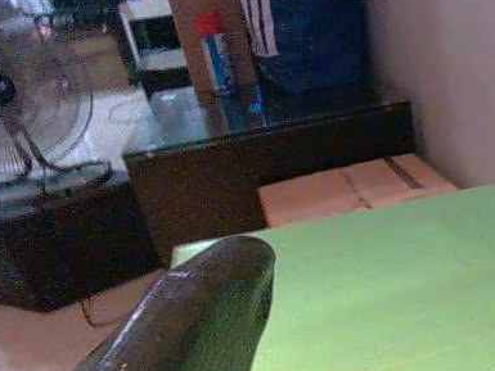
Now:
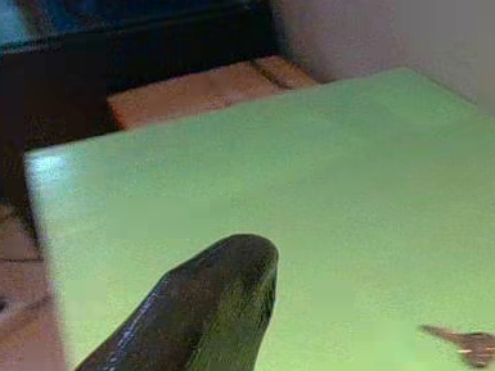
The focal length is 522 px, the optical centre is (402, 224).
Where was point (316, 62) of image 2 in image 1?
[451, 162]
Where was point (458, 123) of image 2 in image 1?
out of view
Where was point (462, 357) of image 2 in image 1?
out of view
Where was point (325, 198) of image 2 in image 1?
[436, 321]
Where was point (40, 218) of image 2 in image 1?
hidden
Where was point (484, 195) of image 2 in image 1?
out of view
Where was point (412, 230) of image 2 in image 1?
out of view
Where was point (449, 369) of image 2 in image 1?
out of view
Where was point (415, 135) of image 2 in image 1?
out of view
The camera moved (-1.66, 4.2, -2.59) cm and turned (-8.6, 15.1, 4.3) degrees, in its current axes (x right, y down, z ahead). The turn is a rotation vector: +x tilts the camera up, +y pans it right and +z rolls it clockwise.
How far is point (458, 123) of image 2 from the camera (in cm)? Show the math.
Match in image 1: out of view, so can't triangulate
Depth ≈ 60.3 cm
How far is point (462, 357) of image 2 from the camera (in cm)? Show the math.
Match in image 1: out of view, so can't triangulate
Depth ≈ 34.9 cm
